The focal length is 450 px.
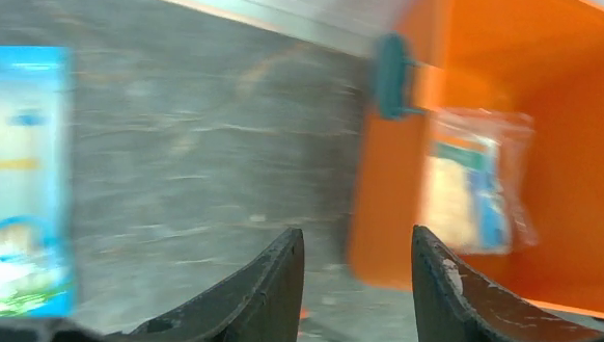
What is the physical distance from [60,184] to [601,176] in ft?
1.192

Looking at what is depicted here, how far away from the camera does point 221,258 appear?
12.56 inches

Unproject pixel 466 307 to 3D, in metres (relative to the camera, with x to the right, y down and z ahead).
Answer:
(0.030, 0.025, 0.077)

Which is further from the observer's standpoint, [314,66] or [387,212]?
[314,66]

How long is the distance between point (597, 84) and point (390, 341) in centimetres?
25.0

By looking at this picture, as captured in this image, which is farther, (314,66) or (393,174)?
(314,66)

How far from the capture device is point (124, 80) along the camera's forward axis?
13.14 inches

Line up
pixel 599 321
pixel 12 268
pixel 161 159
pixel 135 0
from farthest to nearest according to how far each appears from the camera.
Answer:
pixel 135 0 > pixel 161 159 > pixel 12 268 > pixel 599 321

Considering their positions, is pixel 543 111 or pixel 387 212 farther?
pixel 543 111

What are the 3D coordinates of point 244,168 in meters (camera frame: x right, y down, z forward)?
(-0.041, -0.001, 0.337)

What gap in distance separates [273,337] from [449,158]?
11.81 inches

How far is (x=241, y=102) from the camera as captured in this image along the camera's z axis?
13.74 inches

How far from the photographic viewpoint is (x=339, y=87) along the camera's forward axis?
14.63 inches

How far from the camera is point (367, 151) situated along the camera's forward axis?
337mm

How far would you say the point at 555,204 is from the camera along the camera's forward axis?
0.326m

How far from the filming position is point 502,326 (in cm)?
6.6

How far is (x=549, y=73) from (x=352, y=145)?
18.1 centimetres

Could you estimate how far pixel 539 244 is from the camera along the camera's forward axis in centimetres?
33.1

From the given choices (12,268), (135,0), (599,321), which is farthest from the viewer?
(135,0)

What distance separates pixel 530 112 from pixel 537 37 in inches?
2.86

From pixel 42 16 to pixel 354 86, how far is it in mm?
227

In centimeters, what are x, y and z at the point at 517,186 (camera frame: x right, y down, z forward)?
(18.6, 1.3, 36.6)

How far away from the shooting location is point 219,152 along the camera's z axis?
1.104 feet
